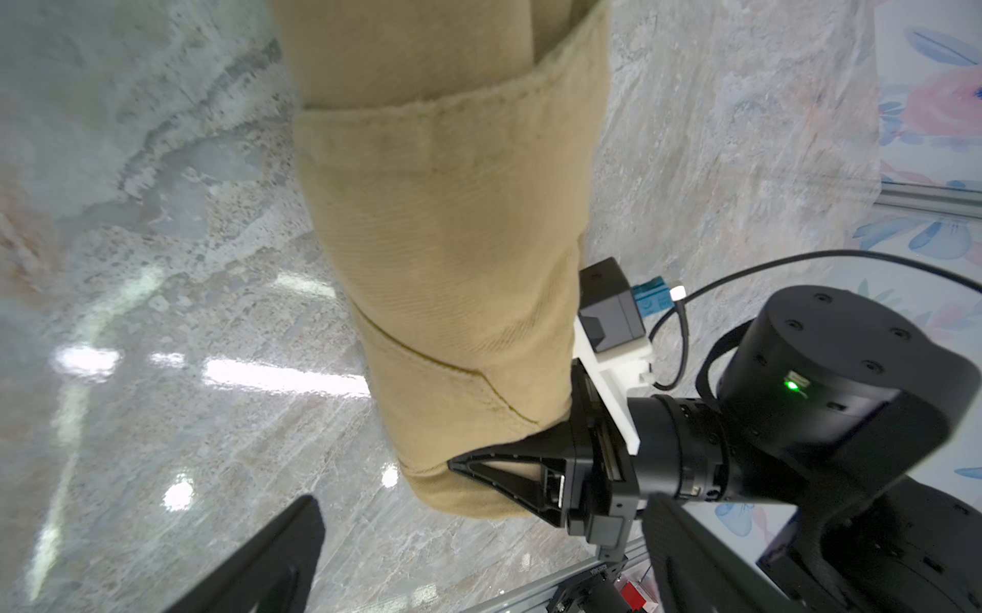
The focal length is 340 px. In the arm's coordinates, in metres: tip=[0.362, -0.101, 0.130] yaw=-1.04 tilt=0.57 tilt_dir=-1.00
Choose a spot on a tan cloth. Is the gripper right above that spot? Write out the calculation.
Tan cloth: pixel (448, 131)
Spot straight below the gripper: (418, 407)
Offset right in the picture ~ -0.001 m
Offset up in the picture ~ 0.087 m
Picture right, in the arm's axes = (cos(yaw), sin(yaw)) = (cos(-1.04), sin(-1.04)) = (0.506, -0.862)
Picture up, in the arm's axes = (-sin(yaw), cos(yaw)) = (0.862, 0.506)
Move = offset right * picture right + offset up * picture up = -0.001 * (0.506, -0.862) + 0.087 * (0.862, 0.506) = (0.074, 0.045) m
Goal = tip + move = (0.362, -0.101) + (0.074, 0.045) = (0.436, -0.056) m
Distance to move = sqrt(0.074**2 + 0.045**2) = 0.087 m
Lined up (within 0.02 m)? 0.087 >= 0.02, so no
